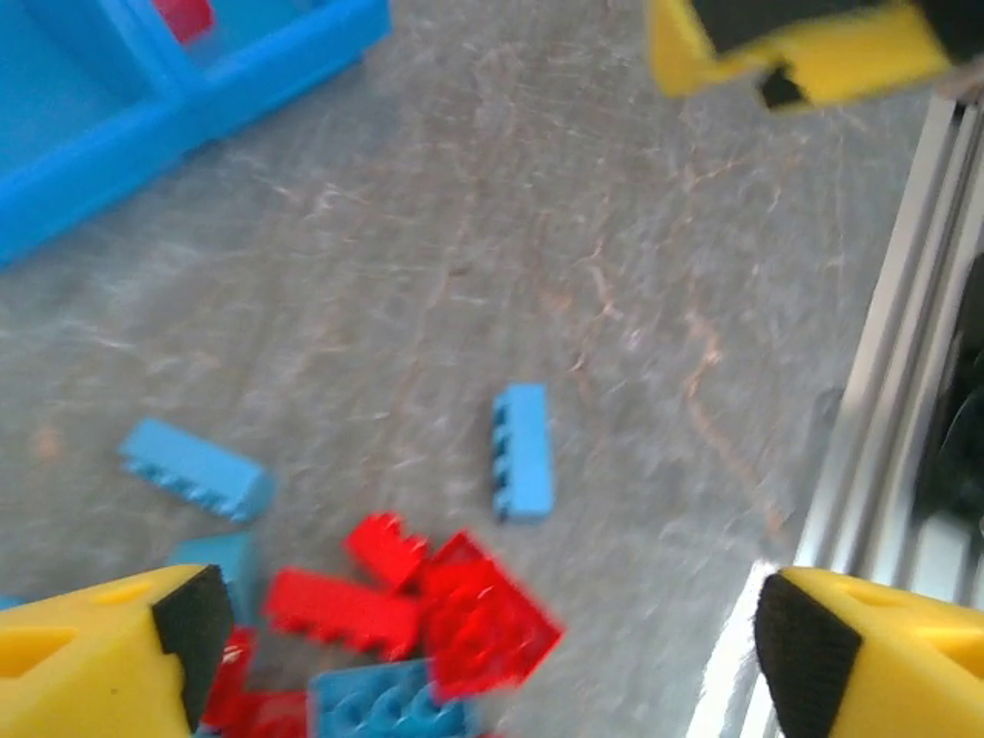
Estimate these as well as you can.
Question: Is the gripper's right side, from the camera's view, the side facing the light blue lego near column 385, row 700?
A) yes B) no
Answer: B

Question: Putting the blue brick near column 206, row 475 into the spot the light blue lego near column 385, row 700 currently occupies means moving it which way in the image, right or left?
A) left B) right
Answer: B

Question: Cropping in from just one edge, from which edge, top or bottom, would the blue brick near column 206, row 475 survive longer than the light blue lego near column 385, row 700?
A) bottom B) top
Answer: A

